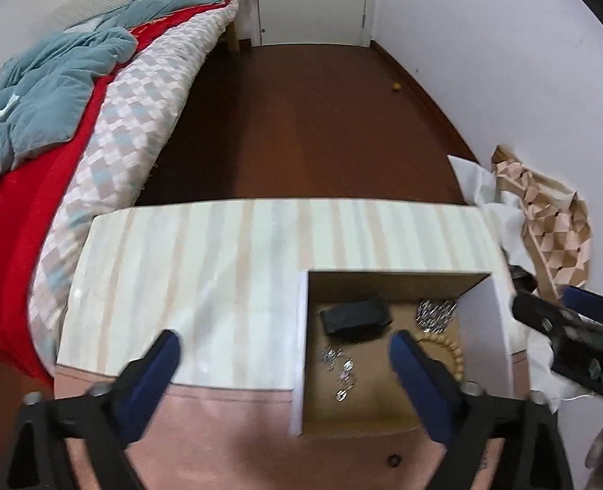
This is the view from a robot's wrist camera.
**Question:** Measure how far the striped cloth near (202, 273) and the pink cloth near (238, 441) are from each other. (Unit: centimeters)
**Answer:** Close to 17.5 cm.

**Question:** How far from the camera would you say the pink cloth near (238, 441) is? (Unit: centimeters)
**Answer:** Depth: 19.3 cm.

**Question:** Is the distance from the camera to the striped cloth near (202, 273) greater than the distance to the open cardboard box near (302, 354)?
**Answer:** Yes.

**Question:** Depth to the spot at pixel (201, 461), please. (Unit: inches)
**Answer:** Roughly 7.0 in.

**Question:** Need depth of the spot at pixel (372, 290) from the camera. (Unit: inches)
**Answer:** Maybe 9.1 in.

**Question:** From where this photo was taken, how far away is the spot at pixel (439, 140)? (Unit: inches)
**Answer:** Estimated at 45.2 in.

